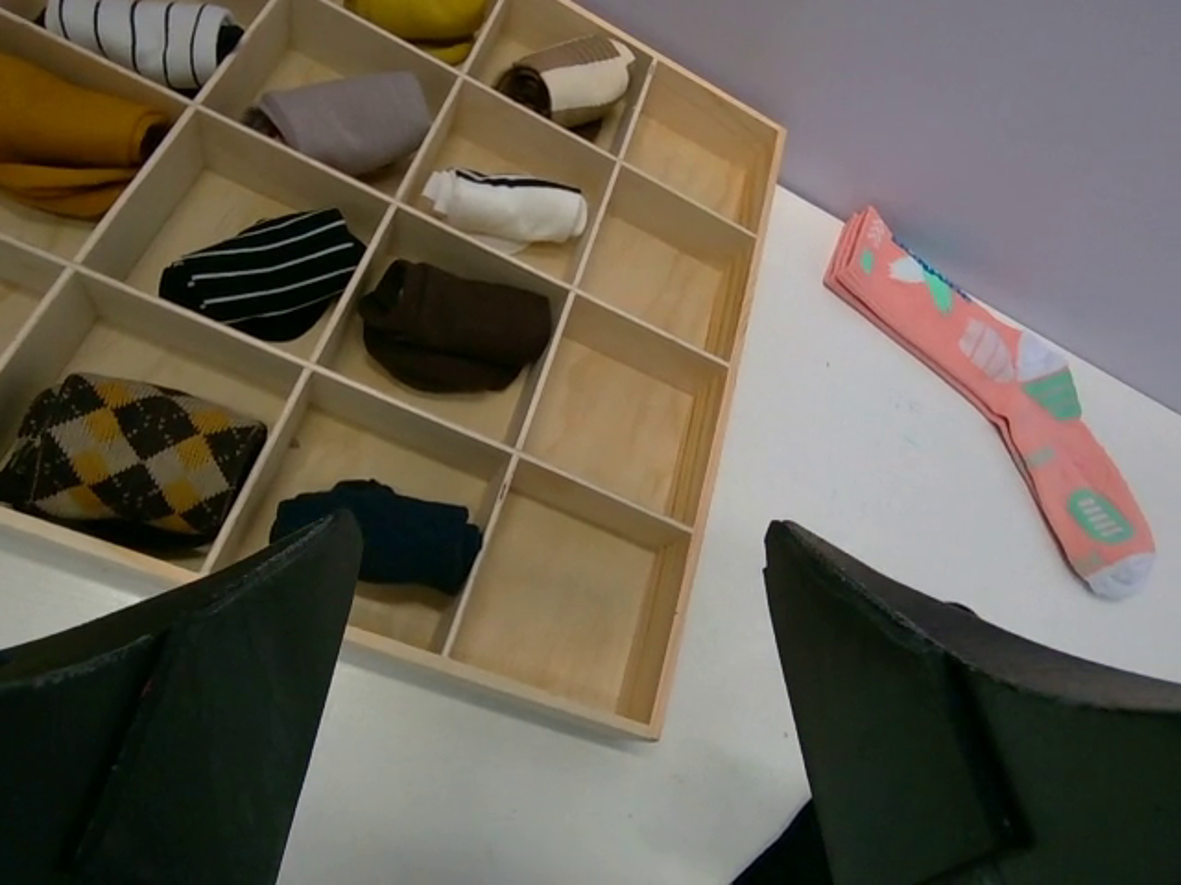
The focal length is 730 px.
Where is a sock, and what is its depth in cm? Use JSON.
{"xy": [1002, 367], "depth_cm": 59.8}
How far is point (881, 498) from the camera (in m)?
0.524
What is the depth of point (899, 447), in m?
0.549
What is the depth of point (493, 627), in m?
0.386
